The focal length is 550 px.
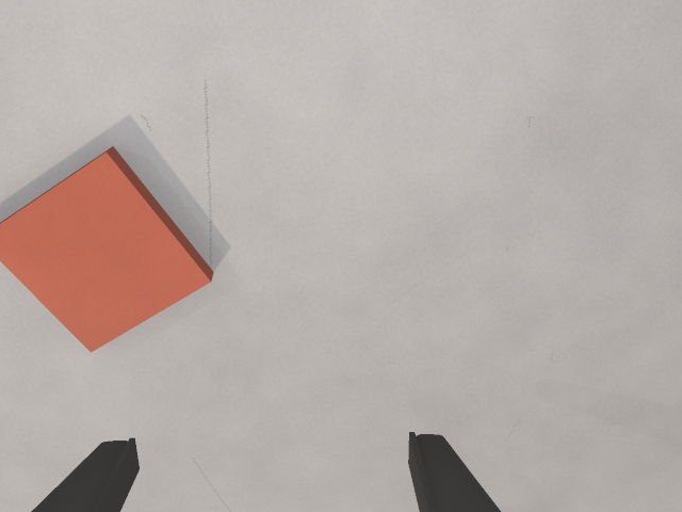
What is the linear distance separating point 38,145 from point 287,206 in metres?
0.069

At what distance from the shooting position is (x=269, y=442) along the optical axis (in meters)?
0.196

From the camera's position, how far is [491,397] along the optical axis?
0.195 meters

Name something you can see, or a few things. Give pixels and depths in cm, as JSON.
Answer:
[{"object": "tile", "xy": [99, 252], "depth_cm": 15.3}]

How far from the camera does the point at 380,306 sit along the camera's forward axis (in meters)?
0.175

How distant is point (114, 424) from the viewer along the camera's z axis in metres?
0.187

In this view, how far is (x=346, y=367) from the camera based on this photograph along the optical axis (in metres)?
0.185

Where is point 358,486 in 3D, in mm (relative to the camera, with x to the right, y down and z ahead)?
(6, 88, 210)

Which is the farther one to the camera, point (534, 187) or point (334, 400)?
point (334, 400)

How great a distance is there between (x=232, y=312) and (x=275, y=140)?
0.056m

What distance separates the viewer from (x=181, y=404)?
18.6cm

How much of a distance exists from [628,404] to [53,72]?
21.2cm

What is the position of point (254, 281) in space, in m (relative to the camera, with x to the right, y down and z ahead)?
(-0.027, 0.008, 0.168)

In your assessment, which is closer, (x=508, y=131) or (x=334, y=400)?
(x=508, y=131)

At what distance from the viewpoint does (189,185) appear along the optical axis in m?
0.153

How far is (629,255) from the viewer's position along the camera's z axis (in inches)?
6.88

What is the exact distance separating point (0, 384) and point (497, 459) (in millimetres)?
177
